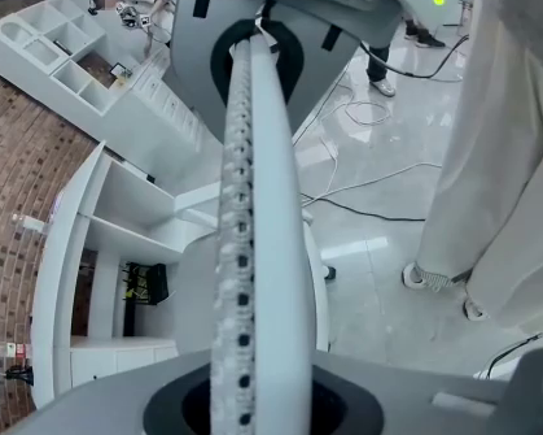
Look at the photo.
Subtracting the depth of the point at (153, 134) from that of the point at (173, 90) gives 47 centimeters.
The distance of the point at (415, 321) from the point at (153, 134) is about 196 centimeters.
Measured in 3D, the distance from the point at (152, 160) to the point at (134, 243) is 101 centimeters.
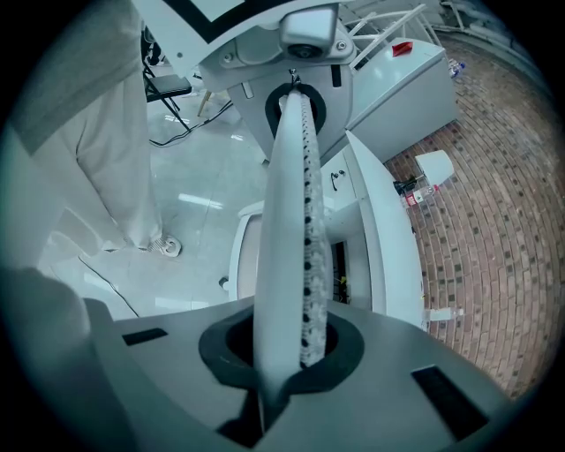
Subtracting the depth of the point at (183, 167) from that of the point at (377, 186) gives -31 centimeters.
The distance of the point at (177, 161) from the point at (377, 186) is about 125 centimeters.
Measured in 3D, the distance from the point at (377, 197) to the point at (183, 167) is 118 centimeters.
